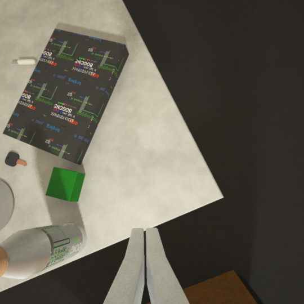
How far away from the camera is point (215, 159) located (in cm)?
108.7

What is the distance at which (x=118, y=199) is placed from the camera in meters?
0.355

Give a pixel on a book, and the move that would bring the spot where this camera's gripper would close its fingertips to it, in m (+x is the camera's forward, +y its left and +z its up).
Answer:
(68, 94), offset (0.255, 0.143, 0.151)

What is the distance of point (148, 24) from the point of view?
1.315 m

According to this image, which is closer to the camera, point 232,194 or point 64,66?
point 64,66

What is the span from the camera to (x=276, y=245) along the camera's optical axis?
972 millimetres

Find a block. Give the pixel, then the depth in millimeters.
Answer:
(65,184), 341 millimeters

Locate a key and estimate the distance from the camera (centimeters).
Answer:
[14, 160], 39.6 centimeters

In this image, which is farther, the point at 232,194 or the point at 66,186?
the point at 232,194

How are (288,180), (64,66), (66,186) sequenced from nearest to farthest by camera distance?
1. (66,186)
2. (64,66)
3. (288,180)

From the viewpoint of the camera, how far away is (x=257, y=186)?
1.033m

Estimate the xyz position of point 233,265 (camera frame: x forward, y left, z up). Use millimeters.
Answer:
(977, -347, -485)

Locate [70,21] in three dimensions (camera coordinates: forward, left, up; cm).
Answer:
(45.1, 16.9, 26.9)

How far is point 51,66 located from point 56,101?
0.072 meters

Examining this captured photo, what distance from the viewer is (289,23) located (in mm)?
1186

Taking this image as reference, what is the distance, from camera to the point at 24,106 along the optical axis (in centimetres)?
38.9

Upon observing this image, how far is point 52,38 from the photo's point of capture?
414 millimetres

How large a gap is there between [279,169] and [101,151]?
93.3 centimetres

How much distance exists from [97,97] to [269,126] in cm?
96.0

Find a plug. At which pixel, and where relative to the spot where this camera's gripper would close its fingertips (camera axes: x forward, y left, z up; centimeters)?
(25, 62), offset (30.8, 24.9, 23.0)

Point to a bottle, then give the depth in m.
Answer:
(28, 252), 0.226 m

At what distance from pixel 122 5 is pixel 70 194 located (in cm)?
37.5
